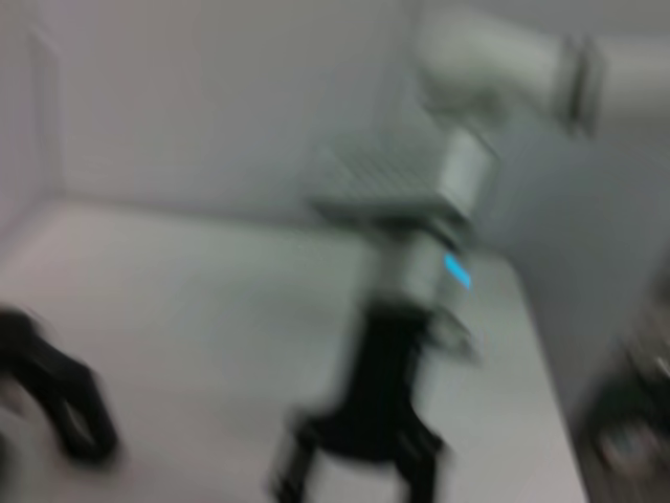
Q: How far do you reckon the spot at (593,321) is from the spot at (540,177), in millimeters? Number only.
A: 236
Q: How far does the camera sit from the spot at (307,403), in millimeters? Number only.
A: 552
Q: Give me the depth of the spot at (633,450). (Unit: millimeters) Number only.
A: 1513
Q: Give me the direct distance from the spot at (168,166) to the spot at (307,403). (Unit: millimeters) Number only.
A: 365
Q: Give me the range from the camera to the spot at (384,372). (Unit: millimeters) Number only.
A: 350
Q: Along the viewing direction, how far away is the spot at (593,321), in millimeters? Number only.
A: 861
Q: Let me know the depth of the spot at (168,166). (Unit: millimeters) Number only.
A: 770
